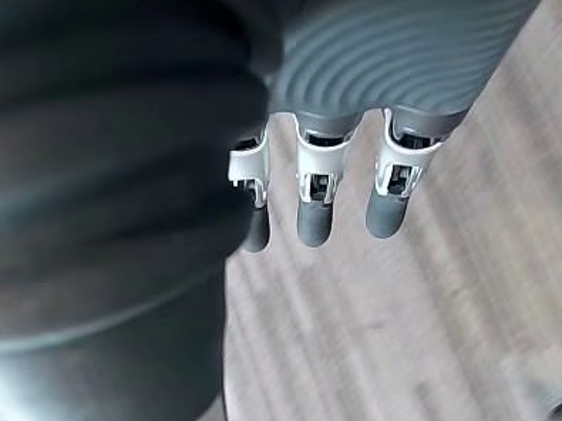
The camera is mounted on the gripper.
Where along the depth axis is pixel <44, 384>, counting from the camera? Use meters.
0.057 meters
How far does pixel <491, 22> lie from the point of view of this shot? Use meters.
0.086 meters
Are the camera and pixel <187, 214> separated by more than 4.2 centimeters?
yep
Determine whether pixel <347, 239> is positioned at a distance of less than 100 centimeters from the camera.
yep
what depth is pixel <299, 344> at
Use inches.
27.2 inches
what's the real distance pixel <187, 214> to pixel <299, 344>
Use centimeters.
67.1 centimeters
